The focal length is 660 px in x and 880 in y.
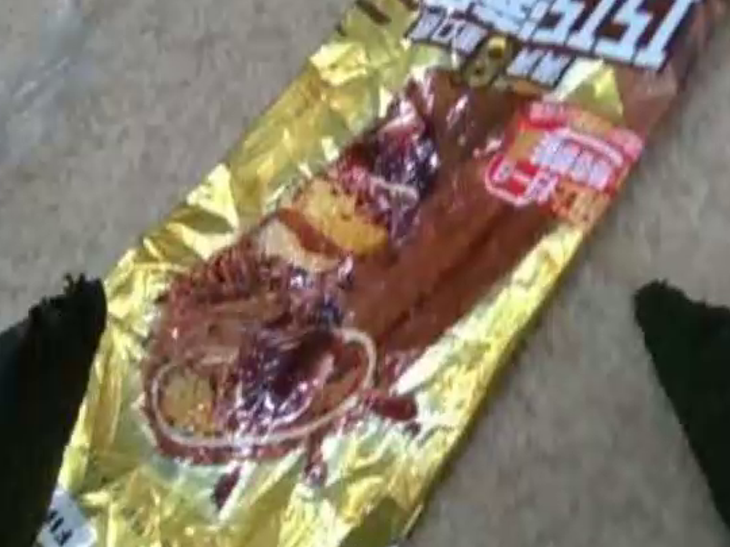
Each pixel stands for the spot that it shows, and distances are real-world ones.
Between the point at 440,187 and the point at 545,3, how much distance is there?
4.7 centimetres

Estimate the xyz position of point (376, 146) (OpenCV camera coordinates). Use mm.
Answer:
(3, -23, 165)

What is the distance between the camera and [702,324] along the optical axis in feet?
0.366

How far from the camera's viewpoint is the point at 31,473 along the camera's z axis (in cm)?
9.3

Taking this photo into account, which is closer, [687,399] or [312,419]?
[687,399]

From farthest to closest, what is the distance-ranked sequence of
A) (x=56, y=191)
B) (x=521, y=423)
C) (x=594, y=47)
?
1. (x=56, y=191)
2. (x=594, y=47)
3. (x=521, y=423)

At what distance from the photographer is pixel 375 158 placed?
0.537 feet

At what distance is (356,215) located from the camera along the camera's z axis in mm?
159

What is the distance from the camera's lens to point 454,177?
0.517 feet

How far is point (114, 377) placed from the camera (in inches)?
6.20

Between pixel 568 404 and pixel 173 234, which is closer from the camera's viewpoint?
pixel 568 404

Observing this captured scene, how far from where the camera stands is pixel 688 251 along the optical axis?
0.450 ft

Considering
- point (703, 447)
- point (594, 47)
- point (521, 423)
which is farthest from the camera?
point (594, 47)

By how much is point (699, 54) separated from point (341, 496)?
0.349 feet

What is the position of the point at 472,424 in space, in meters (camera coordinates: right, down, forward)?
(0.021, 0.023, 0.134)

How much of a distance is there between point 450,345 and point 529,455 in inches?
0.96

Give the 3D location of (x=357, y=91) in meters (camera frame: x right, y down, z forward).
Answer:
(-0.002, -0.036, 0.178)

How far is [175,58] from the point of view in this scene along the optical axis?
205 millimetres

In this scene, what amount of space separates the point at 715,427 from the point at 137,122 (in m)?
0.163

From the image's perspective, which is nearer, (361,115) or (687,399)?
(687,399)

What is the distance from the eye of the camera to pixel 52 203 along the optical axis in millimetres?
193

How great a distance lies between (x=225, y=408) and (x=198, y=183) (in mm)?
56

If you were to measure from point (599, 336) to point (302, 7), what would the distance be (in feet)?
0.375
